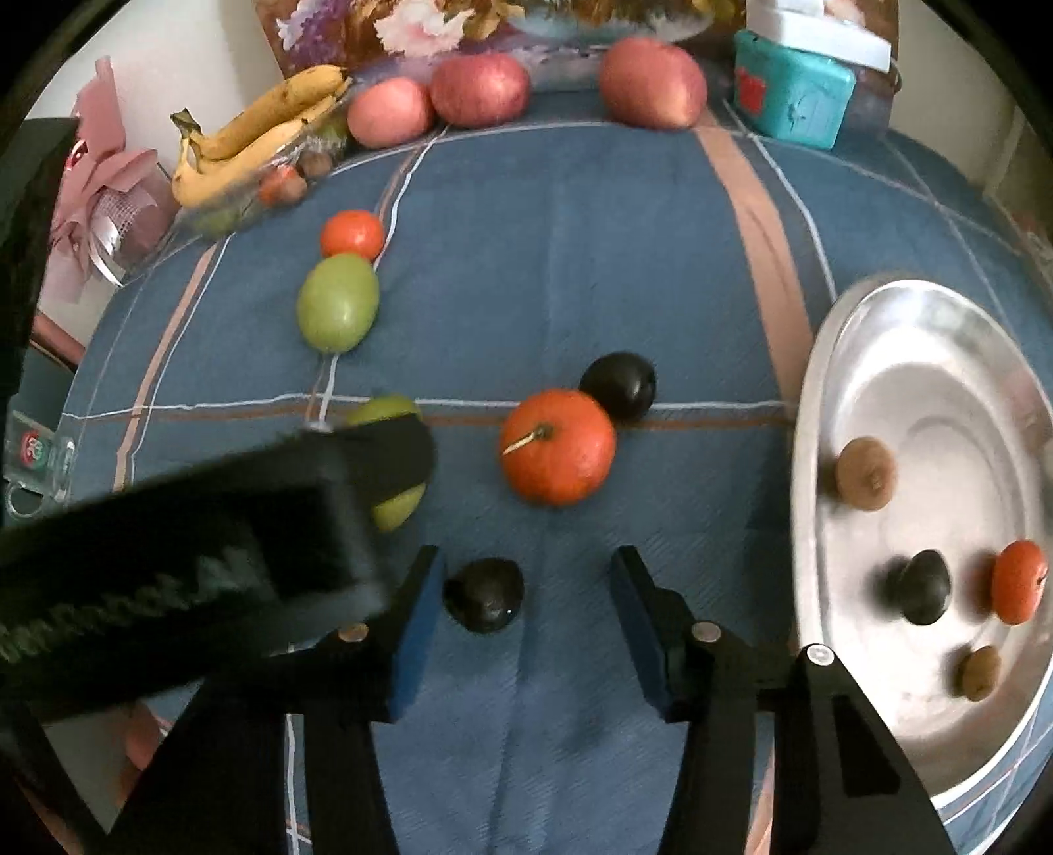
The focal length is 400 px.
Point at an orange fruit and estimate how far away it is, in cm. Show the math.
Location: (557, 440)
Edges: (505, 473), (611, 420)
Size in the image = √((611 − 505)² + (473 − 420)²) = 119 px
Actual size ≈ 3.6 cm
Distance from the camera = focal length × actual size ÷ size in the image = 400 × 3.6 ÷ 119 = 12.1 cm
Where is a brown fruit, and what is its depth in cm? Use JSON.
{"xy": [864, 473], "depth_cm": 10.2}
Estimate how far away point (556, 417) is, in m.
0.121
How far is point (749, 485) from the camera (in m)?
0.127
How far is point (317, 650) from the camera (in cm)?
6.8
